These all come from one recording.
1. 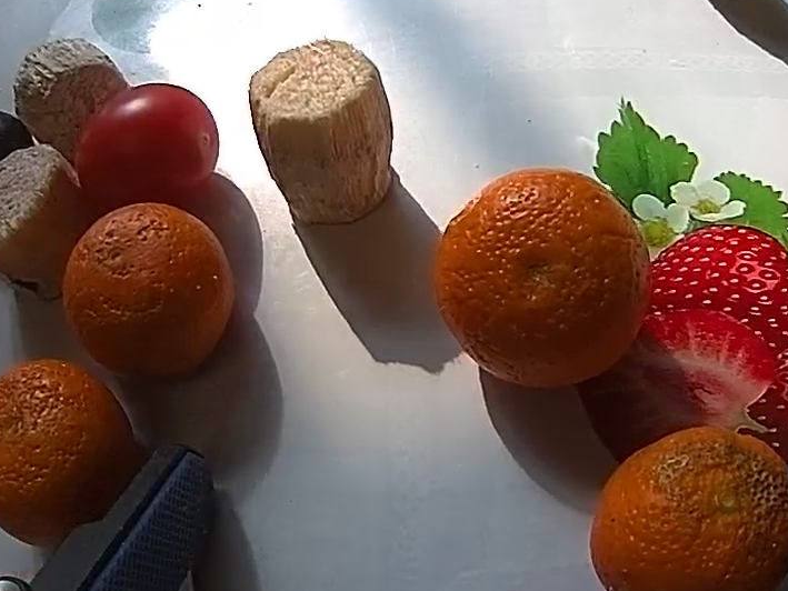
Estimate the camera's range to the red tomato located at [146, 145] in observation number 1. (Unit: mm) 123 mm
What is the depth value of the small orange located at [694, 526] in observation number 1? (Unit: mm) 84 mm
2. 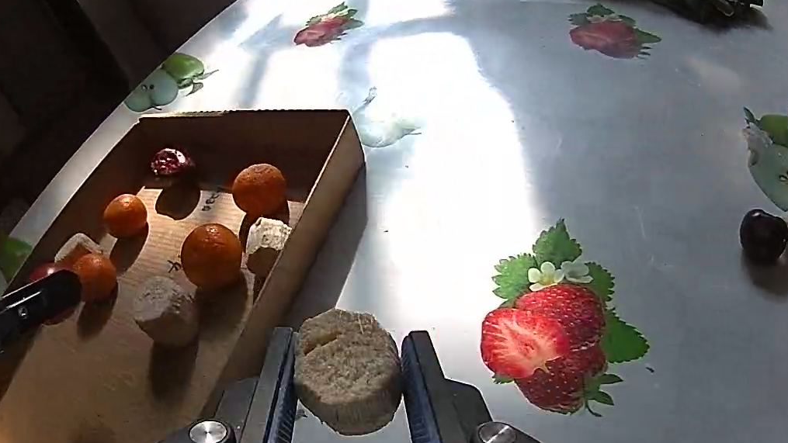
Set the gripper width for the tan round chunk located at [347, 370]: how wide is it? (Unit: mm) 24 mm
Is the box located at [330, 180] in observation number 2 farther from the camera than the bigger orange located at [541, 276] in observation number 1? yes
